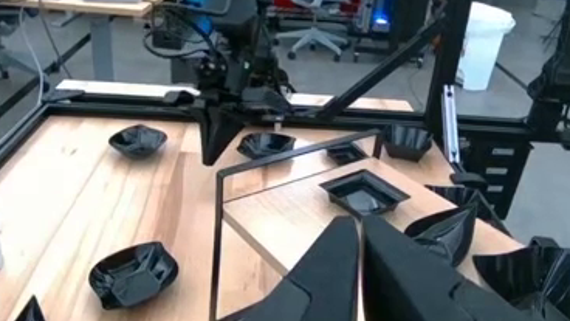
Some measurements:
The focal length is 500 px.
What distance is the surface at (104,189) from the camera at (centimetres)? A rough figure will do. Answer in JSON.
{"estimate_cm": 73}
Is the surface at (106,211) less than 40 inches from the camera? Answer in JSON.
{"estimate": true}
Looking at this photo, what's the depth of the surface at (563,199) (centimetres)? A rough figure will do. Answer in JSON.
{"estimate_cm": 248}
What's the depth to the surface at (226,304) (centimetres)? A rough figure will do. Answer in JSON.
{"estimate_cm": 55}
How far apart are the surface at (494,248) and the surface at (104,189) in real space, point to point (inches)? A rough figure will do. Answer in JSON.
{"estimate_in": 21}
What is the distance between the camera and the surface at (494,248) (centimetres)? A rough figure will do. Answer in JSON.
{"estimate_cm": 41}
